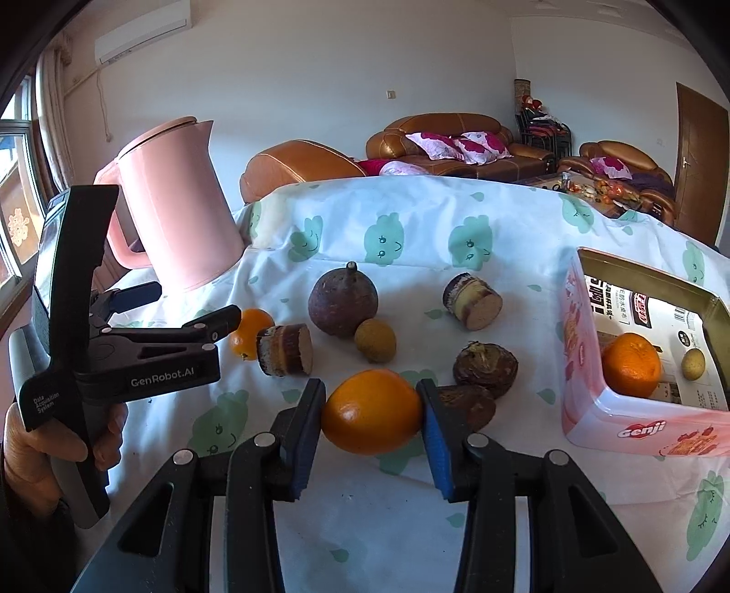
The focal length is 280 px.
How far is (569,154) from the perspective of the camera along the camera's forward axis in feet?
8.817

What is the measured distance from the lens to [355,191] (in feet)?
1.001

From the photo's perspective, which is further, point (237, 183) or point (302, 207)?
point (237, 183)

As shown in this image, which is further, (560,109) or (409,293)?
(560,109)

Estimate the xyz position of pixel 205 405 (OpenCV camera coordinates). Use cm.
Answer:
(-11.5, 6.5, 16.7)

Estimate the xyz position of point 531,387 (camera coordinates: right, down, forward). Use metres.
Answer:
(0.101, 0.045, 0.149)

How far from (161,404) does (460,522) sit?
0.720 feet

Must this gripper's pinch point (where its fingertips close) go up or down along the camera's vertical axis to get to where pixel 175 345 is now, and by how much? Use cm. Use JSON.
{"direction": "up", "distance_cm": 2.1}

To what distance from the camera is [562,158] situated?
7.678 ft

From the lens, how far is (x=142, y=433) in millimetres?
148

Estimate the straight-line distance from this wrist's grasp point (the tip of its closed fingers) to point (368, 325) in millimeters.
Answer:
60

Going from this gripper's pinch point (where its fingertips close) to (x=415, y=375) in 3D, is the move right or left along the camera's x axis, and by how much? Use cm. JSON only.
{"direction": "right", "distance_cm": 2.9}

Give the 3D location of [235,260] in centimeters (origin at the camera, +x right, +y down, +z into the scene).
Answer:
(-18.0, -7.2, 34.4)

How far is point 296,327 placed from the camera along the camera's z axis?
0.176m

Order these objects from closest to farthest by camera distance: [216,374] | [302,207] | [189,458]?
[189,458]
[216,374]
[302,207]

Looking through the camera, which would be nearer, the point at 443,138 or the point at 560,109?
the point at 443,138

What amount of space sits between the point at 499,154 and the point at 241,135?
2.408 meters

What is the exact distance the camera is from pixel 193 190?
0.266 meters

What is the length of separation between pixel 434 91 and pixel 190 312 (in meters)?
3.291

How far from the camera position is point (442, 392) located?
13.8cm

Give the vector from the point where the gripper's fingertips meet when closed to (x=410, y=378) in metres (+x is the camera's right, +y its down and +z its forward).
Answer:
(0.026, 0.004, 0.043)

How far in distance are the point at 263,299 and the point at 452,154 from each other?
2.280 m

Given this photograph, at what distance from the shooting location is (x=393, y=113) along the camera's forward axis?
224.3 centimetres

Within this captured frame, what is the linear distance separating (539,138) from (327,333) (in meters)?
4.107

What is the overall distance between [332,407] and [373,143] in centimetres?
266.4

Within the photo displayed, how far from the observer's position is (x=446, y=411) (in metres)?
0.091

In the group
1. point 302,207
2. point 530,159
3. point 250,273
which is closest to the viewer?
point 250,273
